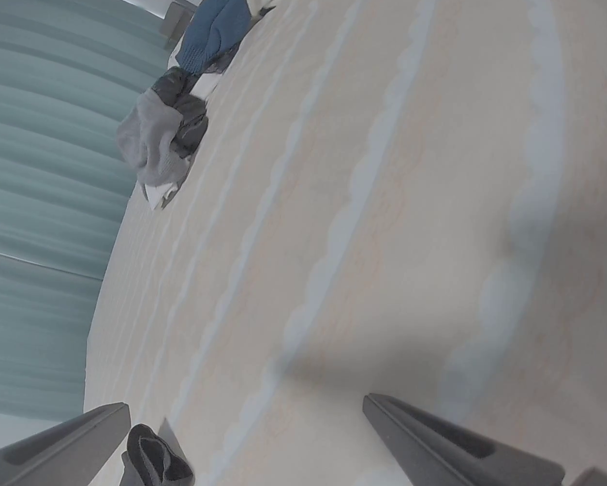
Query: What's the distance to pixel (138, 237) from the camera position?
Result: 527 millimetres.
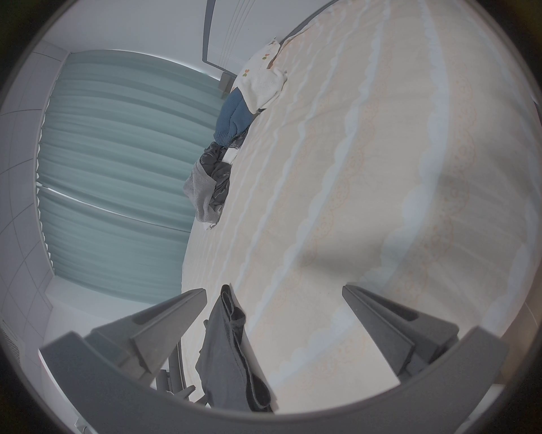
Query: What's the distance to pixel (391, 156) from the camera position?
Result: 80 millimetres.
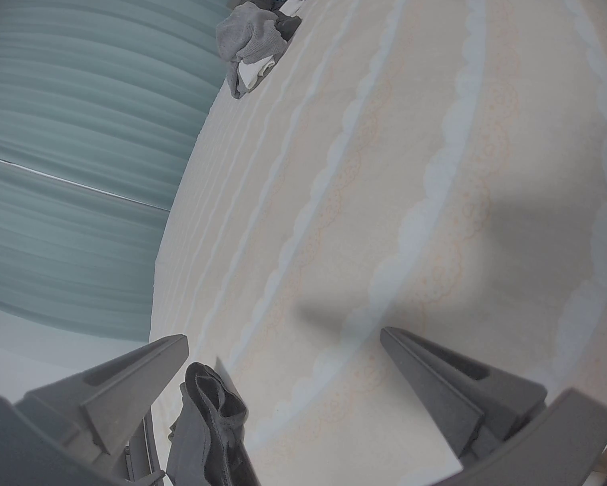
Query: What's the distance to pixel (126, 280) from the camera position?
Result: 1413 millimetres.
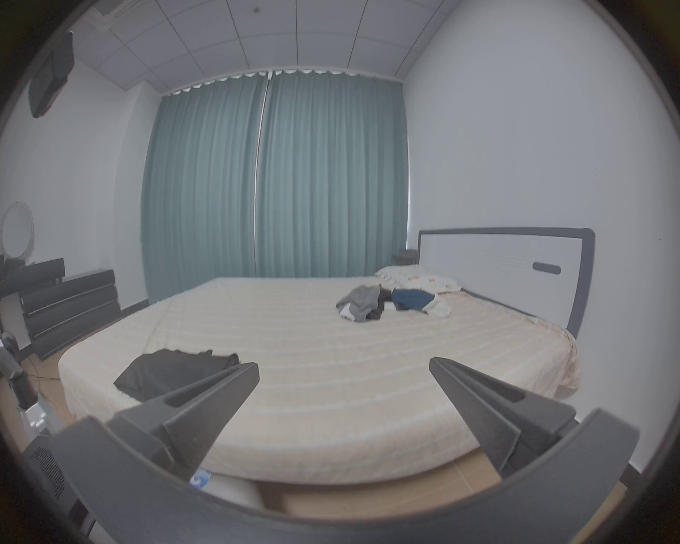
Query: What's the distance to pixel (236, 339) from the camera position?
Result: 573 millimetres.
